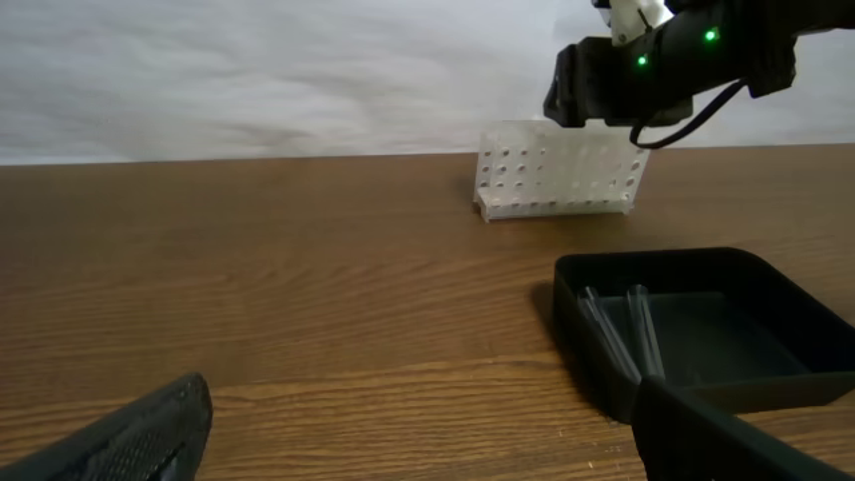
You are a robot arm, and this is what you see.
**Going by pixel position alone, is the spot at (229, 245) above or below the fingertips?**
above

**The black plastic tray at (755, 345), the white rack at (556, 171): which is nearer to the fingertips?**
the black plastic tray

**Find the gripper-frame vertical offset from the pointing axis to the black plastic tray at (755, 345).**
down 0.145 m

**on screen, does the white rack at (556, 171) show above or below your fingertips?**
above

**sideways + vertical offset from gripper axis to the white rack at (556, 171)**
right 0.136 m, down 0.063 m

